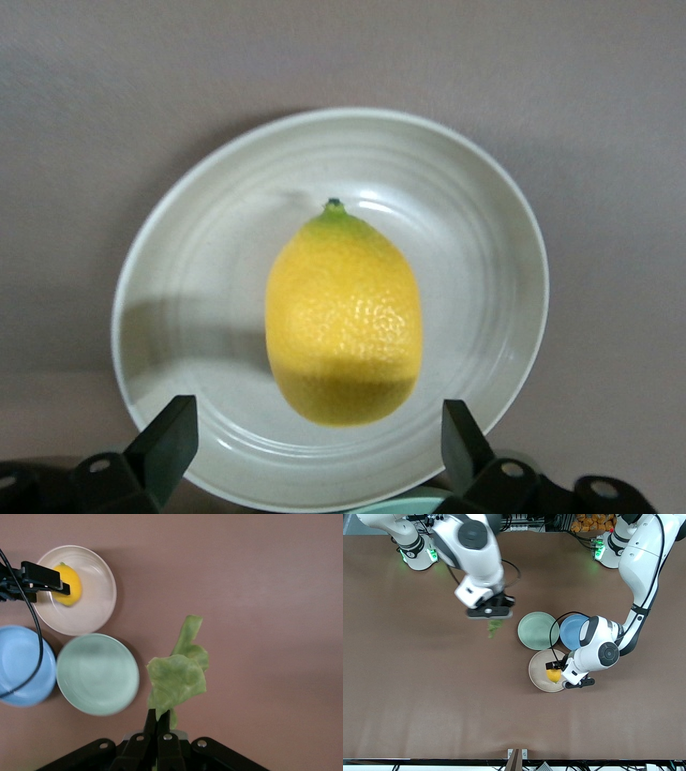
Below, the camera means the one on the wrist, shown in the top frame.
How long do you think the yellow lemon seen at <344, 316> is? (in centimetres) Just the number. 8.3
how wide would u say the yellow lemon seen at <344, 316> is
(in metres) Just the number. 0.059
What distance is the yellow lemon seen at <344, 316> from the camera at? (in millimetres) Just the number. 140
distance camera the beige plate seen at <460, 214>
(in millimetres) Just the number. 193
